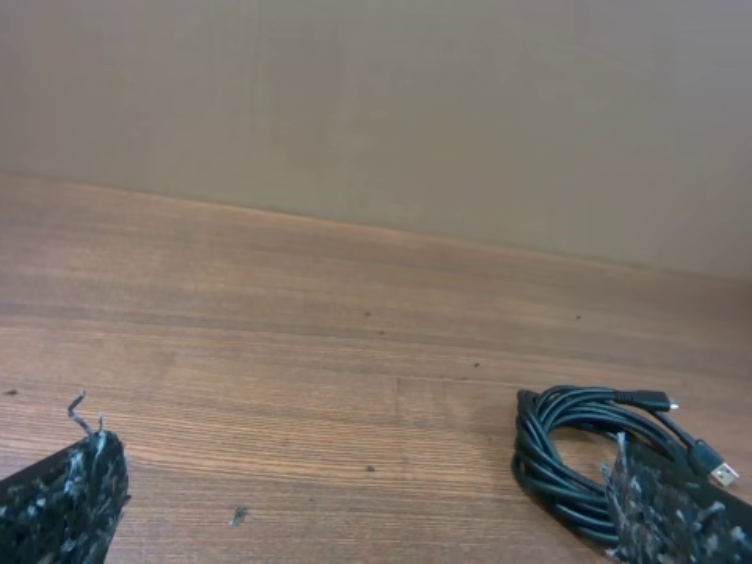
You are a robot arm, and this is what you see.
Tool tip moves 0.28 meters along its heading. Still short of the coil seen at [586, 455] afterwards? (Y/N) N.
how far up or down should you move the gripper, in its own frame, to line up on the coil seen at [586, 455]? Down by 0.192 meters.
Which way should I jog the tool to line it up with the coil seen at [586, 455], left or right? right
